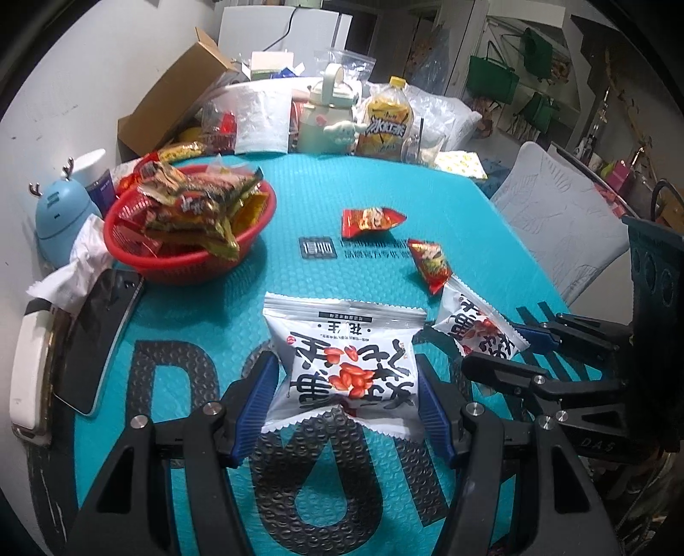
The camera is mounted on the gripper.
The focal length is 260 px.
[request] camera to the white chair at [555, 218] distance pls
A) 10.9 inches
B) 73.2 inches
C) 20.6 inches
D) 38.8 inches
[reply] C)
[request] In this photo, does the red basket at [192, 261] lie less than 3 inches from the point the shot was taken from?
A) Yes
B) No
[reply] B)
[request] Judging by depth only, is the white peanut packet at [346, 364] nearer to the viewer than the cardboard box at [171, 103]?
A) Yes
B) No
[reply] A)
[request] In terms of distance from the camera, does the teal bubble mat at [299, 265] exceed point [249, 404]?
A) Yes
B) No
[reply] A)
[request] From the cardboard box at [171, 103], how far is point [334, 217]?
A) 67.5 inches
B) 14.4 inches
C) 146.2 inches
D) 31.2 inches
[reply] B)
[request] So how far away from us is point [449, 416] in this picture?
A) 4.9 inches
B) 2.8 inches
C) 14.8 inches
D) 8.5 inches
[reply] B)
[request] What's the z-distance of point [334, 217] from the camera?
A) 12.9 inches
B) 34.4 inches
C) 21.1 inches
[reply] A)
